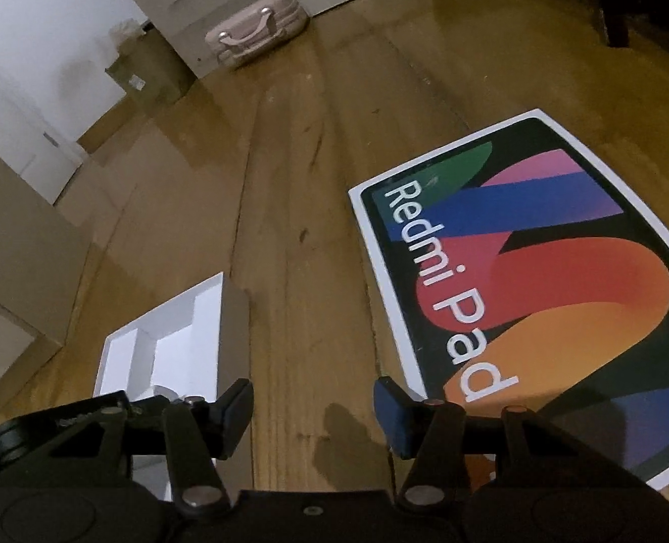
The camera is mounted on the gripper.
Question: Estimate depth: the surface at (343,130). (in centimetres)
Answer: 44.2 centimetres.

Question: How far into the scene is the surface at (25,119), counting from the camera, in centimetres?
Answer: 124.6 centimetres.

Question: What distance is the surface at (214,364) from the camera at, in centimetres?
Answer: 24.3 centimetres.

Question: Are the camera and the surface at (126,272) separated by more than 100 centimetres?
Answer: No.

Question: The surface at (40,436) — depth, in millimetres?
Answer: 123 millimetres.

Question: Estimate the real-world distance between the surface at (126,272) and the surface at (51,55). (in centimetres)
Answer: 154.5 centimetres.

